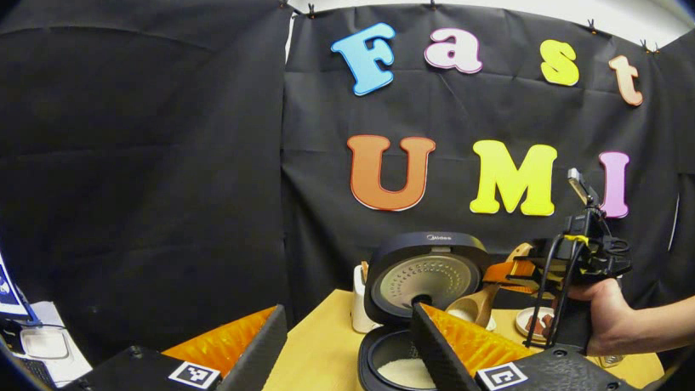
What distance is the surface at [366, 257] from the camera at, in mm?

983 mm

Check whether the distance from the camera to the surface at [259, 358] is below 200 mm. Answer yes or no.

yes

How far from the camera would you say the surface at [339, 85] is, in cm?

98.2 cm

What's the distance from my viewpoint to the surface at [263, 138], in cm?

92.3 cm

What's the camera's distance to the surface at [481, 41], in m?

0.802 m

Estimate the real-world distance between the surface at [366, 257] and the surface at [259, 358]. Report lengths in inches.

35.9 in

